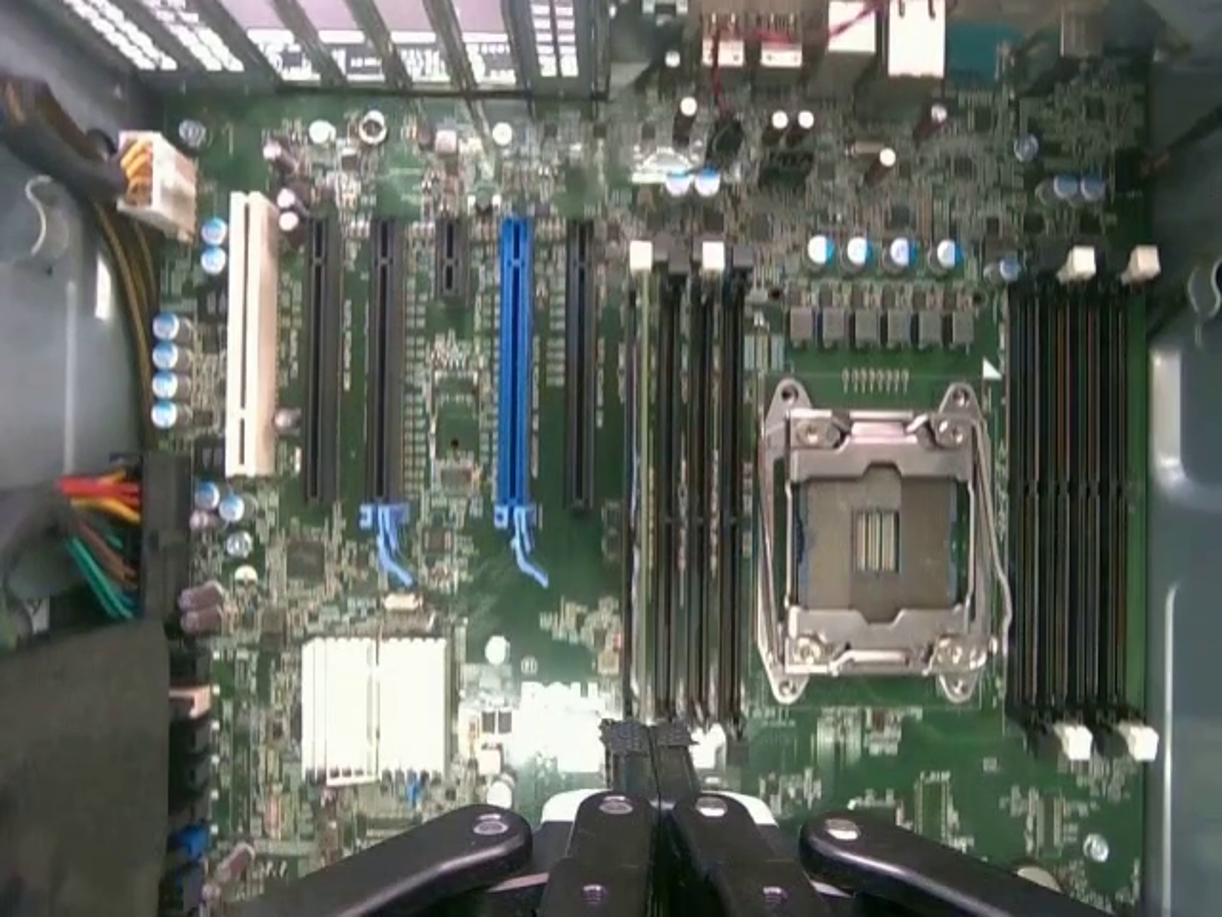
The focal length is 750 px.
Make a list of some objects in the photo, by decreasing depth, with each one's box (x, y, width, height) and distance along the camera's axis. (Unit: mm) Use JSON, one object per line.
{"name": "black PCIe slot", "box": [565, 220, 33, 292], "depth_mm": 241}
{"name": "black PCIe slot", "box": [365, 218, 42, 284], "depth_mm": 239}
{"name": "cylindrical capacitor", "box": [1037, 174, 42, 32], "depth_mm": 239}
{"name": "cylindrical capacitor", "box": [882, 237, 31, 36], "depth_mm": 238}
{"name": "cylindrical capacitor", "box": [928, 239, 32, 36], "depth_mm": 238}
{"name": "cylindrical capacitor", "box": [842, 237, 29, 36], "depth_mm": 238}
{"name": "cylindrical capacitor", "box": [806, 233, 28, 38], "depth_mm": 237}
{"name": "black PCIe slot", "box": [302, 216, 42, 288], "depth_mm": 237}
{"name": "cylindrical capacitor", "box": [672, 96, 27, 49], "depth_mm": 236}
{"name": "cylindrical capacitor", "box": [913, 101, 36, 42], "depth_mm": 235}
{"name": "cylindrical capacitor", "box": [865, 147, 32, 38], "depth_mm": 235}
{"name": "cylindrical capacitor", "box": [762, 109, 28, 38], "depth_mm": 234}
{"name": "cylindrical capacitor", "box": [193, 481, 28, 31], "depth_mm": 233}
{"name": "cylindrical capacitor", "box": [151, 311, 44, 33], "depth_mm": 233}
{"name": "cylindrical capacitor", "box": [151, 340, 42, 31], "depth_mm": 233}
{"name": "cylindrical capacitor", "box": [151, 371, 40, 30], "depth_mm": 232}
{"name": "cylindrical capacitor", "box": [149, 401, 42, 29], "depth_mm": 232}
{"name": "blue PCIe slot", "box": [493, 216, 55, 372], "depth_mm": 230}
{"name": "white PCI slot", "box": [225, 193, 54, 285], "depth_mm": 227}
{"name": "multicolored wire bundle", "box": [57, 468, 84, 153], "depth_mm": 210}

